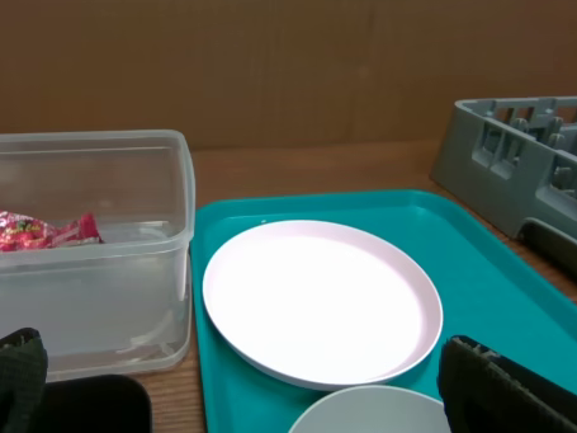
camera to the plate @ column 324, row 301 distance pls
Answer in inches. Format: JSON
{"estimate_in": 13.3}
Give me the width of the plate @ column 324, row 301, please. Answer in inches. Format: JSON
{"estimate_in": 7.1}
